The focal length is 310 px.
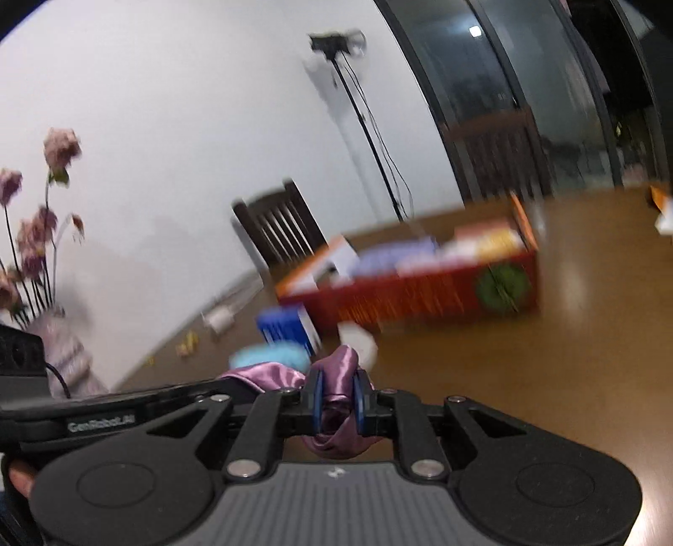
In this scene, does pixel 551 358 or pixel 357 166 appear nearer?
pixel 551 358

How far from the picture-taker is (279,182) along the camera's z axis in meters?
1.235

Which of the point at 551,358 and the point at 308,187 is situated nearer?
the point at 551,358

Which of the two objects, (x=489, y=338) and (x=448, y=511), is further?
(x=489, y=338)

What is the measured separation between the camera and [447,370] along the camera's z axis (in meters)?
0.262

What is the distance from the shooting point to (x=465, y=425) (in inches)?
2.90

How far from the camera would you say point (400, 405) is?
0.091m

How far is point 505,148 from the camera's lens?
49.19 inches

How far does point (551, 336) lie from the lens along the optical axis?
0.769 feet

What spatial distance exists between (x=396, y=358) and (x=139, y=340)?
2.164 ft

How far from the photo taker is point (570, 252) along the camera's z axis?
329mm

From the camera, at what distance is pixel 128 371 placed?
0.625m

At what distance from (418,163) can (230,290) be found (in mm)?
1472

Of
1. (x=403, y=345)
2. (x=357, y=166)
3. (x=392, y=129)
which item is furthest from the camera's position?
(x=357, y=166)

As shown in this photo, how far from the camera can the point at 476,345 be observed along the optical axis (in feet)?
0.895

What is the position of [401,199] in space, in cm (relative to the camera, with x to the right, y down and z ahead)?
(40.6, -67.5, 191.6)

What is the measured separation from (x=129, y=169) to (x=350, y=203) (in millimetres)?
1316

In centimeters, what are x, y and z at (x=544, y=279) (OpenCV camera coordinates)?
(24.3, -2.8, 31.0)

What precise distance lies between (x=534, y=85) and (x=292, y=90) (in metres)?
1.463

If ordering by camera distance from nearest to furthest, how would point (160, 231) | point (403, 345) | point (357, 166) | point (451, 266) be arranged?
point (451, 266) → point (403, 345) → point (160, 231) → point (357, 166)

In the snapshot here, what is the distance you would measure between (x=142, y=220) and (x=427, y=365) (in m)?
0.790

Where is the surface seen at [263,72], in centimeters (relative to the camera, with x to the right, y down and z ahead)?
(-37.0, -115.2, 121.4)

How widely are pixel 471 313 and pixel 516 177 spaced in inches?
56.90
